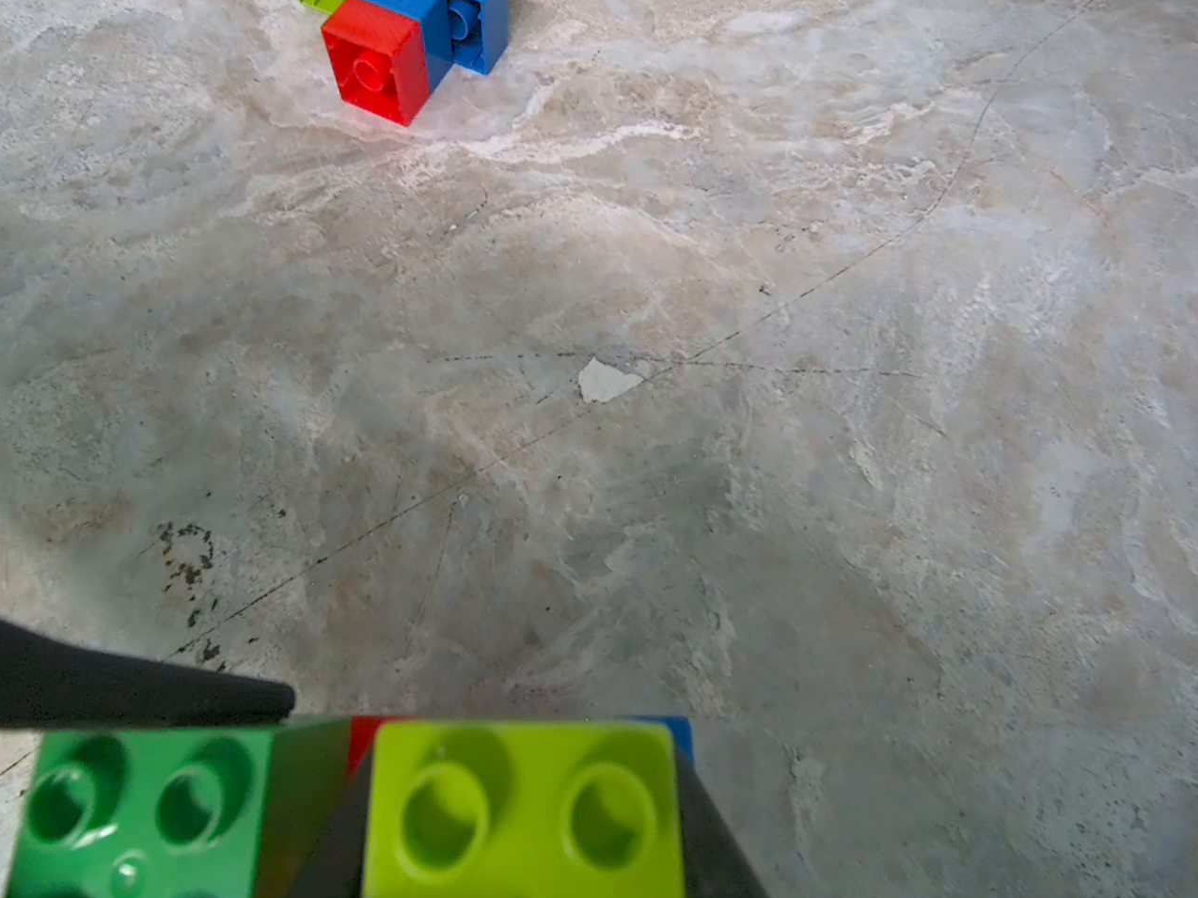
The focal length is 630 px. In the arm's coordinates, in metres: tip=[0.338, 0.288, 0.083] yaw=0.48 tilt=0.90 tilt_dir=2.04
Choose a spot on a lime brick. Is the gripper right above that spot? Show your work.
Lime brick: pixel (523, 828)
Spot straight below the gripper: (513, 761)
Error right in the image ~ 0.000 m
Error up in the image ~ -0.003 m
Image right, in the arm's axes = (cos(yaw), sin(yaw)) = (cos(0.48), sin(0.48)) = (0.887, 0.462)
Image up, in the arm's axes = (-sin(yaw), cos(yaw)) = (-0.462, 0.887)
Move = error right * image right + error up * image up = 0.000 * (0.887, 0.462) + (-0.003) * (-0.462, 0.887) = (0.001, -0.003) m
Target = tip + move = (0.338, 0.288) + (0.001, -0.003) = (0.339, 0.285) m
Length of the move = sqrt(0.001**2 + (-0.003)**2) = 0.003 m
Lined up (within 0.02 m)? 0.003 < 0.02, so yes
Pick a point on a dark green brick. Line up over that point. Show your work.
Dark green brick: pixel (136, 828)
Spot straight below the gripper: (513, 761)
Error right in the image ~ -0.046 m
Error up in the image ~ -0.006 m
Image right, in the arm's axes = (cos(yaw), sin(yaw)) = (cos(0.48), sin(0.48)) = (0.887, 0.462)
Image up, in the arm's axes = (-sin(yaw), cos(yaw)) = (-0.462, 0.887)
Move = error right * image right + error up * image up = -0.046 * (0.887, 0.462) + (-0.006) * (-0.462, 0.887) = (-0.038, -0.027) m
Target = tip + move = (0.338, 0.288) + (-0.038, -0.027) = (0.300, 0.261) m
Length of the move = sqrt((-0.038)**2 + (-0.027)**2) = 0.047 m
Lined up before the move (within 0.02 m)? 0.047 >= 0.02, so no
